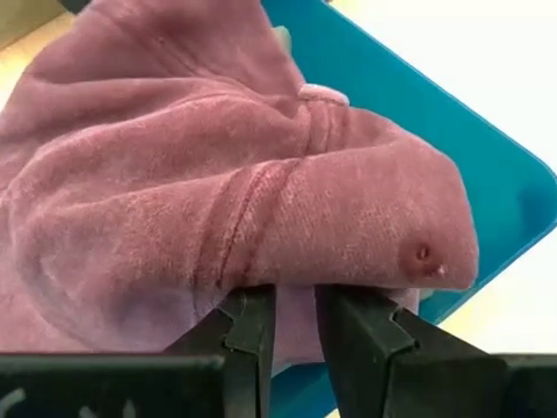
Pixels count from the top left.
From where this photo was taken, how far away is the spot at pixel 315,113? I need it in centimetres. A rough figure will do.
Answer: 11
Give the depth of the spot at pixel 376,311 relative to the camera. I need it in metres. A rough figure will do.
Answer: 0.07
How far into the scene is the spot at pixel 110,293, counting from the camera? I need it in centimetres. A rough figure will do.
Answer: 9
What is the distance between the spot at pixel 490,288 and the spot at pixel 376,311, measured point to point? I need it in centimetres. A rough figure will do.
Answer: 13
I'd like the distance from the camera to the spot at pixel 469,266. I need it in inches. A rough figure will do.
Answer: 3
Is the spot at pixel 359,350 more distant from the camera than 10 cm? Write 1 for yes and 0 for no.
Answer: 0
